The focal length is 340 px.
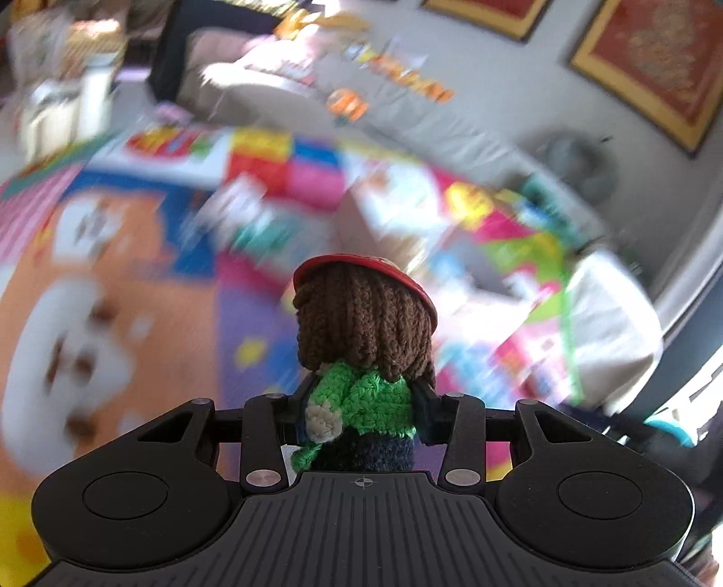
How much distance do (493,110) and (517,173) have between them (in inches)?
17.77

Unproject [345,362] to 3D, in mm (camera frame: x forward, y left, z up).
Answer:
(120, 6, -23)

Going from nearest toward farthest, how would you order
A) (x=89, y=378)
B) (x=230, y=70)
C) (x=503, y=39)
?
1. (x=89, y=378)
2. (x=503, y=39)
3. (x=230, y=70)

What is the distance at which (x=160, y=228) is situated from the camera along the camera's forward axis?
0.931 ft

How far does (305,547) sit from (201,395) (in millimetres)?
183

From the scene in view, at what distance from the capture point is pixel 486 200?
27.80 inches

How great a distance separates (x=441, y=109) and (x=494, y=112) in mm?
278

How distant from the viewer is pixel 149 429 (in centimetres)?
7.0

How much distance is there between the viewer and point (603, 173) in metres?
0.992

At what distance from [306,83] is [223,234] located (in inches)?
70.22

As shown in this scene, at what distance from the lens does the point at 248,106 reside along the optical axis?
44.39 inches

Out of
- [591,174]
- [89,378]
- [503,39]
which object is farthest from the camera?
[503,39]

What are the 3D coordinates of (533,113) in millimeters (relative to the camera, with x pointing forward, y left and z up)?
(1190, -756, 816)

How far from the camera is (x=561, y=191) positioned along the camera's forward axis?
40.26 inches

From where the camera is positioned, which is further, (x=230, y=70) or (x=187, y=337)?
(x=230, y=70)

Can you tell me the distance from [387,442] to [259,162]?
455 millimetres

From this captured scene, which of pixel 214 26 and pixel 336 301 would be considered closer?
pixel 336 301

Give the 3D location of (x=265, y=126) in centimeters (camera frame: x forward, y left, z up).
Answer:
(106.2, 34.4, 61.2)

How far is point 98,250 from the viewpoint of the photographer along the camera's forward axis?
225mm

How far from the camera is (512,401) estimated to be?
34.1 centimetres

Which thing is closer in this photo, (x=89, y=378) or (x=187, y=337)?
(x=89, y=378)

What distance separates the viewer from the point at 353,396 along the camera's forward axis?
0.114 m

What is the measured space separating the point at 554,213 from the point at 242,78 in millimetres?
1488
